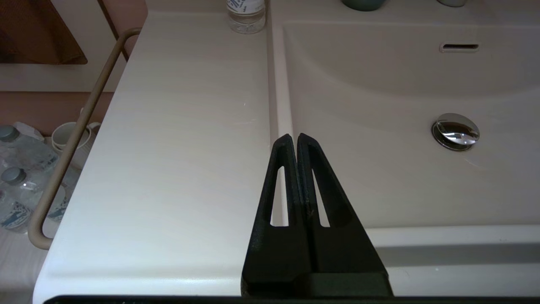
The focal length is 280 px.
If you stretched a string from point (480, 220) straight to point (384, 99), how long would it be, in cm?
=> roughly 24.0 cm
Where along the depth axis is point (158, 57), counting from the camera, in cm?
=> roughly 43.1 cm
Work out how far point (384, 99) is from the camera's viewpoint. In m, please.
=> roughly 0.485 m
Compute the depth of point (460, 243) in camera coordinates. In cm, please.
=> roughly 22.3 cm
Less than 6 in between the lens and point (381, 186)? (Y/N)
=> N
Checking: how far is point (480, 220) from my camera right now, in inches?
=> roughly 13.8 in
